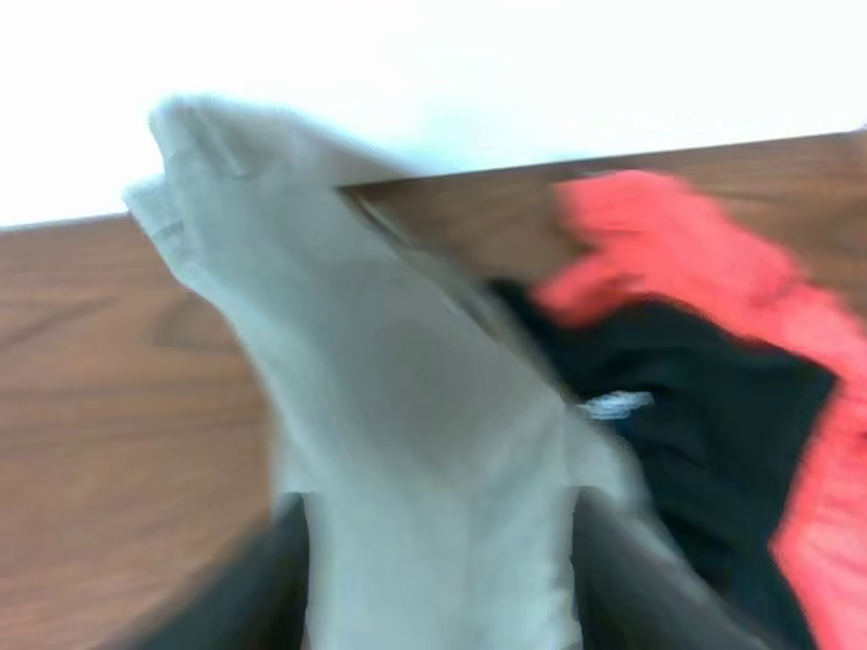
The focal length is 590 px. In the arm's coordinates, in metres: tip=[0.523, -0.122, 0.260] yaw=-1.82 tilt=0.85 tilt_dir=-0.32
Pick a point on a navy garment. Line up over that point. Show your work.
Navy garment: pixel (717, 432)
Where the gripper would land: (400, 571)
Offset right in the image ≈ 0.185 m
Offset up in the image ≈ 0.078 m
Image right, in the arm's axes = (cos(yaw), sin(yaw)) = (cos(-1.82), sin(-1.82)) = (-0.247, -0.969)
Image up, in the arm's axes = (-sin(yaw), cos(yaw)) = (0.969, -0.247)
Move = offset right · image right + offset up · image up = 0.185 · (-0.247, -0.969) + 0.078 · (0.969, -0.247) = (0.030, -0.199) m
Target = tip + move = (0.523, -0.122) + (0.030, -0.199) = (0.553, -0.321) m
Distance to move = √(0.030² + (-0.199)²) = 0.201 m
Lined up to begin with (within 0.02 m)? 0.201 ≥ 0.02, so no
